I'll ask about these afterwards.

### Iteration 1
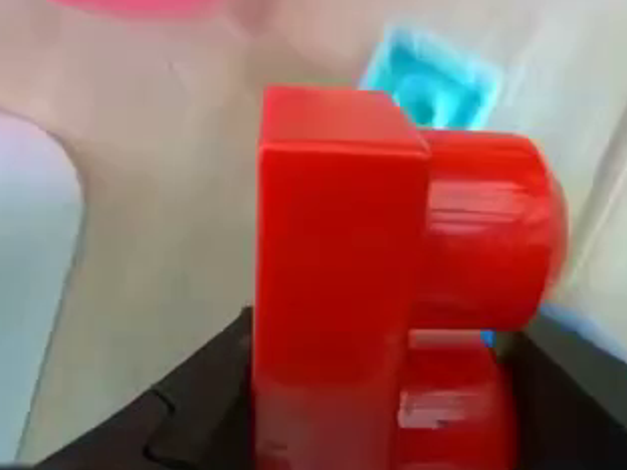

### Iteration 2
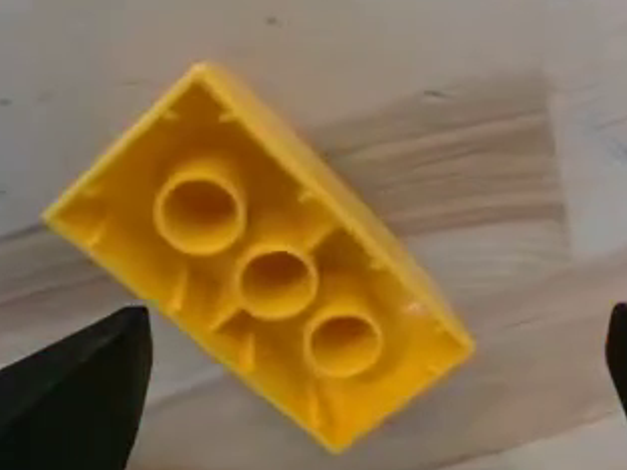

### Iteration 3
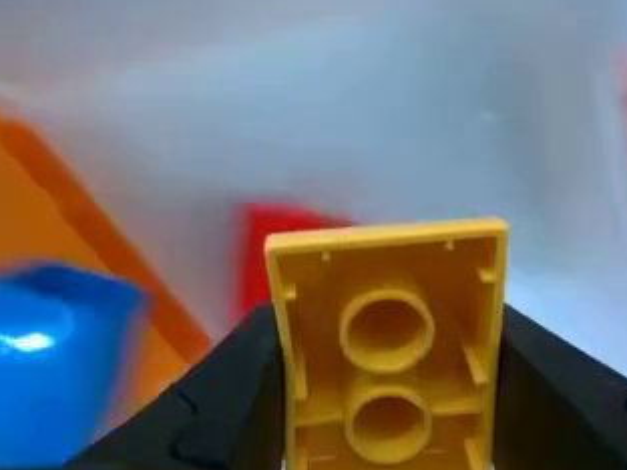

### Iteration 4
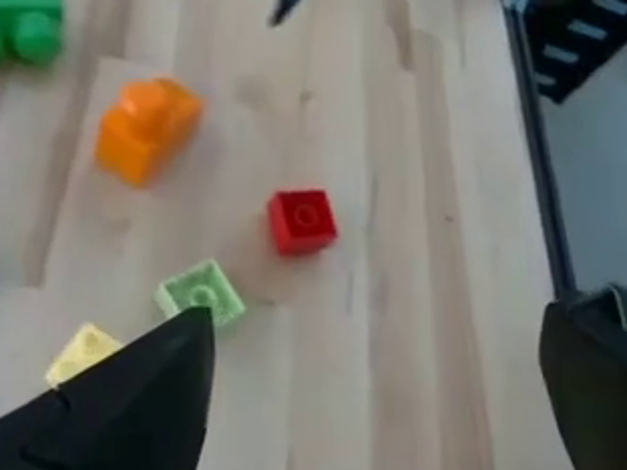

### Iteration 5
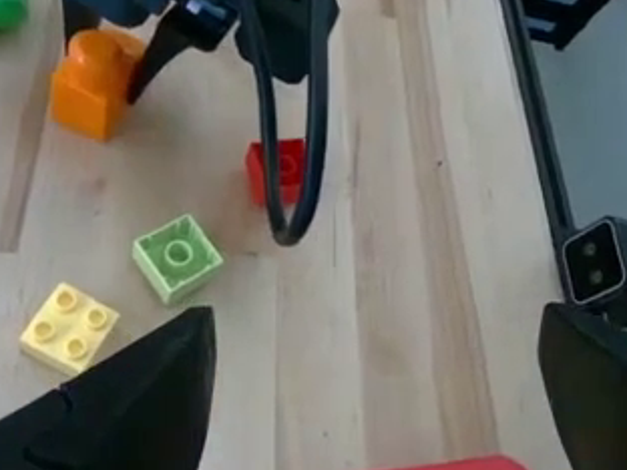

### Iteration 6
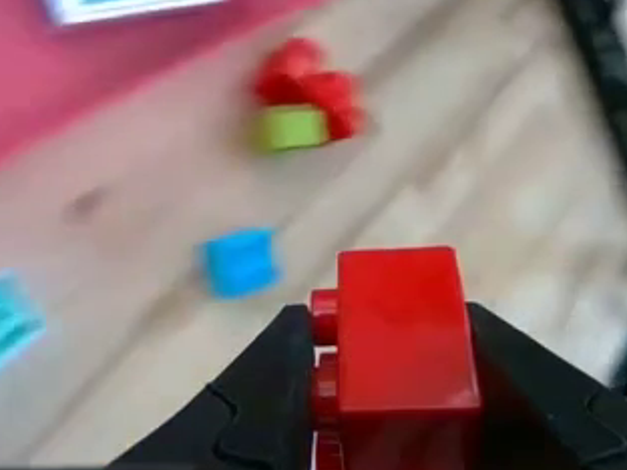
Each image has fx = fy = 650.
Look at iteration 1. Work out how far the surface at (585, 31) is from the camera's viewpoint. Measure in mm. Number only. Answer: 184
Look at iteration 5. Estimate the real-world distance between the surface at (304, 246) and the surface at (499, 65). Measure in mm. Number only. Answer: 231
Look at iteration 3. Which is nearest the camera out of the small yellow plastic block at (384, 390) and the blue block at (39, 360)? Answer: small yellow plastic block
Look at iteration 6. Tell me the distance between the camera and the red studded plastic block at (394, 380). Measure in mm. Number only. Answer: 88
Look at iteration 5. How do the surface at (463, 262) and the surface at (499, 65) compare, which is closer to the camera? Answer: surface at (463, 262)
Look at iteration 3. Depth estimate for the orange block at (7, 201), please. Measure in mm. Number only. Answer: 181
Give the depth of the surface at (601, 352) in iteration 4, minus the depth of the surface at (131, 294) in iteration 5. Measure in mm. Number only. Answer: -244
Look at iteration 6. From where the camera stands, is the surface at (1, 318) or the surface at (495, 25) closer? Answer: surface at (1, 318)
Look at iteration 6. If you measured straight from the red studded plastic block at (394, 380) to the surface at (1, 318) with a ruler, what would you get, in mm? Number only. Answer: 234
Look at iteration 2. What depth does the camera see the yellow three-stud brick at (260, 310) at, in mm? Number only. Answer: 103
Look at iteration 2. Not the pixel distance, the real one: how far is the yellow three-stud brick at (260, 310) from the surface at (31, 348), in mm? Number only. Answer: 54
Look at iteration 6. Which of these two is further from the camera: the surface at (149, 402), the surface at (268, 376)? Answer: surface at (149, 402)
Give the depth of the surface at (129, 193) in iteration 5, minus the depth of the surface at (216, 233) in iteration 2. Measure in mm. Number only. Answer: 256
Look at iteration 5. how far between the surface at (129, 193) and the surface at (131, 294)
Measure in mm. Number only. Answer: 58
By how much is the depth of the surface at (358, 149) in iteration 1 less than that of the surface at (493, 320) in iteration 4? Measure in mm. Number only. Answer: 344
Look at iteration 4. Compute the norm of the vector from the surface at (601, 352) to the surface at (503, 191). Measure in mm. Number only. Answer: 398
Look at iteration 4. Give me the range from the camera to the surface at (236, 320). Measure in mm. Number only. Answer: 354
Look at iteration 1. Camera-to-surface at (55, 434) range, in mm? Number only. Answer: 213
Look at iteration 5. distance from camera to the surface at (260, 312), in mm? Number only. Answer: 346
